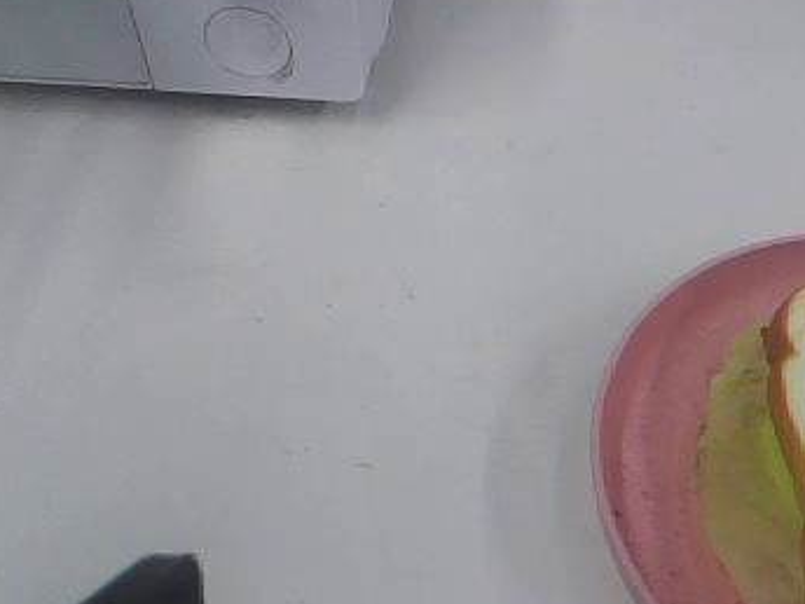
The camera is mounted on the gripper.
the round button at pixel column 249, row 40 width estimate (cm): 3.6
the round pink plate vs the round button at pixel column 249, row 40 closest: round pink plate
